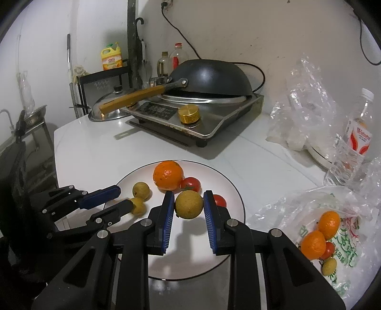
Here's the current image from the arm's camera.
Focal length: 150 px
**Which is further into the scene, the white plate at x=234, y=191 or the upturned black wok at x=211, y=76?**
upturned black wok

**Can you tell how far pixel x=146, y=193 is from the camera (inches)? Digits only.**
7.7

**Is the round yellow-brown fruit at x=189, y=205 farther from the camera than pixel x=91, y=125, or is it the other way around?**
pixel x=91, y=125

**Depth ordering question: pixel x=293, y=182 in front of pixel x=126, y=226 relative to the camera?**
Nope.

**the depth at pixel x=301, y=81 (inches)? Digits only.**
8.6

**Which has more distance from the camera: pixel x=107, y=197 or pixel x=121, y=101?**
pixel x=121, y=101

